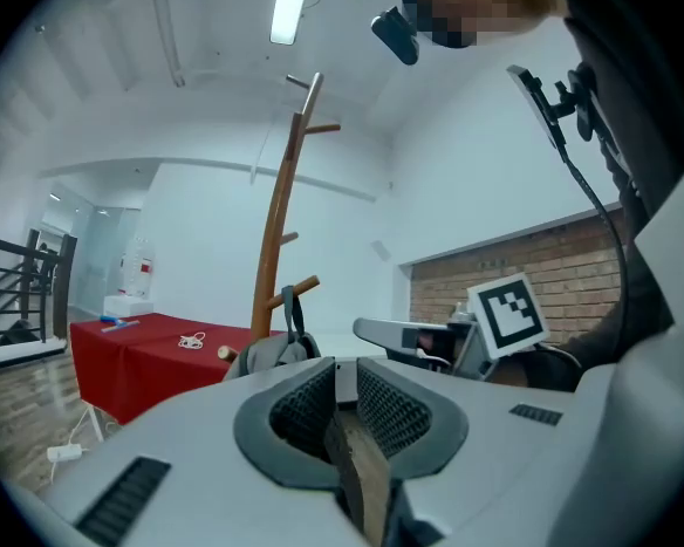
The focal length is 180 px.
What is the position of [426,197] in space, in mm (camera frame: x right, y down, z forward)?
(706, -638, 1330)

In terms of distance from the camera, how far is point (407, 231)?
1552 millimetres

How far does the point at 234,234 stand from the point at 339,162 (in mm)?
1252

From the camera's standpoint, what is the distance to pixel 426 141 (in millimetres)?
1334

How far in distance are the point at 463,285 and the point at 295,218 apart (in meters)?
1.443

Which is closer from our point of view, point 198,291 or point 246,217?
point 198,291

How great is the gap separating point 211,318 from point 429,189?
2061mm

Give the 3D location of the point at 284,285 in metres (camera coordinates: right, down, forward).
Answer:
(-0.479, 0.097, 1.429)

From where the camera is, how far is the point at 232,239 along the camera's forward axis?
4.378 feet

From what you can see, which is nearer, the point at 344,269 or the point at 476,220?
the point at 476,220

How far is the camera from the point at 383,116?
162.8cm

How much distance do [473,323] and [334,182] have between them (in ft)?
5.904

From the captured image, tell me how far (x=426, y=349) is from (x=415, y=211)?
1.556 m

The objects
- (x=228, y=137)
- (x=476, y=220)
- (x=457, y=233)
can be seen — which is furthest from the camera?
(x=228, y=137)

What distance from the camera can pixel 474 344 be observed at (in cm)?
11.9

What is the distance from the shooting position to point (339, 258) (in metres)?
1.606

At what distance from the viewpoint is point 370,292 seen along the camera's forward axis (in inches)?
65.70

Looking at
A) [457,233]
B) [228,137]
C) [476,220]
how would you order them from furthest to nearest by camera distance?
1. [228,137]
2. [457,233]
3. [476,220]

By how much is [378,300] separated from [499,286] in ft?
5.241

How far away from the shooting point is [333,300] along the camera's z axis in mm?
1545

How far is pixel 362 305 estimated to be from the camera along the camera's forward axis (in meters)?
1.625

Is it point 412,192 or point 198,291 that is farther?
point 412,192

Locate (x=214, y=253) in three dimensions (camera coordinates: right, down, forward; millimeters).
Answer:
(-1040, -162, 1277)
